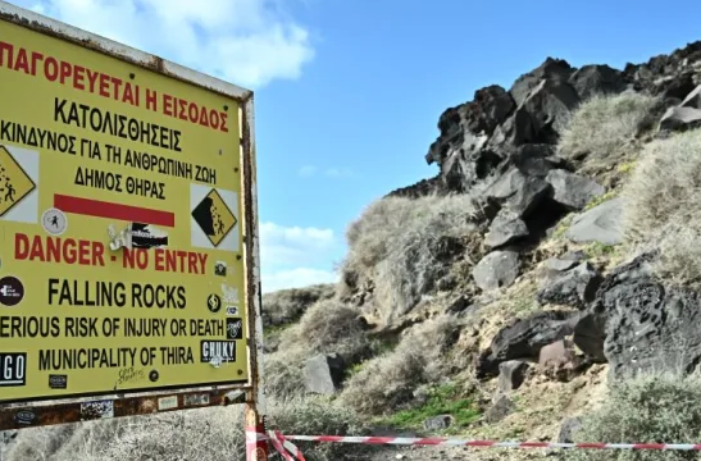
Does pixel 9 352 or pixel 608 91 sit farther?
pixel 608 91

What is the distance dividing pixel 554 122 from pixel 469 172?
2920 millimetres

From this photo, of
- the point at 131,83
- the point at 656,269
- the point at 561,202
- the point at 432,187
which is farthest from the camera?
the point at 432,187

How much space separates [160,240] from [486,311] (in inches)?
403

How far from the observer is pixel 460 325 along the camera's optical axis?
503 inches

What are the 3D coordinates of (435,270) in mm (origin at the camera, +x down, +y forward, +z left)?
(976, 15686, -2043)

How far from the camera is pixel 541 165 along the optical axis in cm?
1573

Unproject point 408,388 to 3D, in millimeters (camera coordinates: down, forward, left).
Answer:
(2841, 11670, -1035)

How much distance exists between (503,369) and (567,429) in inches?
114

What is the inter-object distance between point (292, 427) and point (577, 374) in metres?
4.36

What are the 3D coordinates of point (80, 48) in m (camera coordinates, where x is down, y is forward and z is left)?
(-0.90, 3.19, 1.33)

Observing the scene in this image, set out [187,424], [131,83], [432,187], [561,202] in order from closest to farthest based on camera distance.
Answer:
1. [131,83]
2. [187,424]
3. [561,202]
4. [432,187]

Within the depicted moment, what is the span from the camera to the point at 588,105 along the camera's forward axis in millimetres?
17062

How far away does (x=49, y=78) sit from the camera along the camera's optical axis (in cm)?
304

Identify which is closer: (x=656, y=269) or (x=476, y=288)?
(x=656, y=269)

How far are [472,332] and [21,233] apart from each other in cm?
1048

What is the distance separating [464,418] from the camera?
1002 cm

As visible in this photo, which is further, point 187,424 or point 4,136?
point 187,424

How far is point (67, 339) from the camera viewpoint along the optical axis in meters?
2.91

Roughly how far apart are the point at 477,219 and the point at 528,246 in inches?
92.9

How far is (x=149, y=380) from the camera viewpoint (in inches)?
125

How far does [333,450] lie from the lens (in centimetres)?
697

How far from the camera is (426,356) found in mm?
12268
